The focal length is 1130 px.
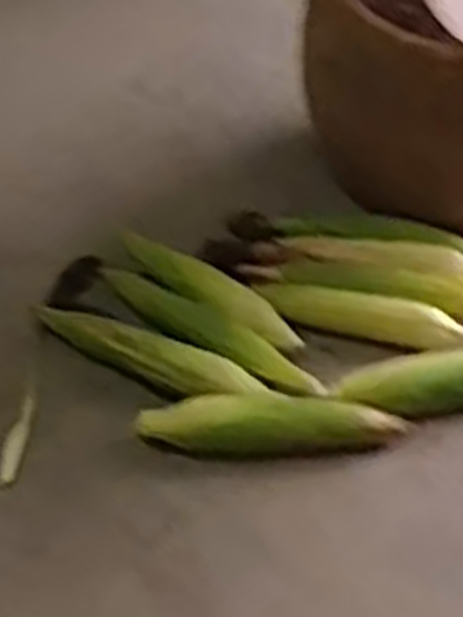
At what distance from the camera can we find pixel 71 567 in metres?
1.155

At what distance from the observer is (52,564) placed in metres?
1.154

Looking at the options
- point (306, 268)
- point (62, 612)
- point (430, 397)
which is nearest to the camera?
point (62, 612)

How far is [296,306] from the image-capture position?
4.552 ft

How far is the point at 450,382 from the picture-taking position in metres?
1.287

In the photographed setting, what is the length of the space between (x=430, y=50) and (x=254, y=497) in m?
0.521

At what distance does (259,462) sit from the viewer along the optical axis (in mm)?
1238

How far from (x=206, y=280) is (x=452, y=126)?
33.2cm

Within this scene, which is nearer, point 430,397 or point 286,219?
point 430,397

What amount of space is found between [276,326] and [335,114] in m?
0.305

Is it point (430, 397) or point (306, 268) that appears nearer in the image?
point (430, 397)

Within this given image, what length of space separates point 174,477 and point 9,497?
7.07 inches

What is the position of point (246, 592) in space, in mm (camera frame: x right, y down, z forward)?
(15, 294, 1168)

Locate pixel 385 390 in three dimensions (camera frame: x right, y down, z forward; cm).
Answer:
(16.9, 9.1, 127.2)

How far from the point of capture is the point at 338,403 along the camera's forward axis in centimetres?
124.6

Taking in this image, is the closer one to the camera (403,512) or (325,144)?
(403,512)

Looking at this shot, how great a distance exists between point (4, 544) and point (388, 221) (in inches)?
24.78

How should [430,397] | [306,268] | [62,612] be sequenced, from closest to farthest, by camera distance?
[62,612] → [430,397] → [306,268]

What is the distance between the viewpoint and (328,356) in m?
1.319

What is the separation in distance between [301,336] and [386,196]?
245 mm

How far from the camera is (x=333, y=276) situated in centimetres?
140.2

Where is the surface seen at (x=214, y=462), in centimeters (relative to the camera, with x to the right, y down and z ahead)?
(-1.8, 16.8, 123.5)

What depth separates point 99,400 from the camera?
1.261 meters
